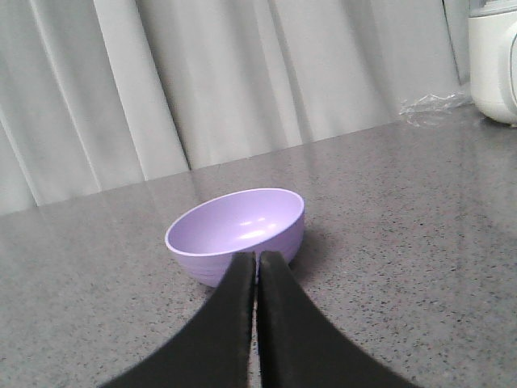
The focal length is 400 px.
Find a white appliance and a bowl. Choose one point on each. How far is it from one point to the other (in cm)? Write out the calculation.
White appliance: pixel (493, 56), depth ≈ 56.0 cm
Bowl: pixel (237, 232), depth ≈ 42.9 cm
Offset in the image plane ≈ 41.3 cm
Depth offset = 56.0 - 42.9 = 13.1 cm
Distance = √(offset in the image plane² + depth offset²) = √(41.3² + 13.1²) = 43.3 cm
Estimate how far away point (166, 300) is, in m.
0.385
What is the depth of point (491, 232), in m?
0.362
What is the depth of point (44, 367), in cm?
33.6
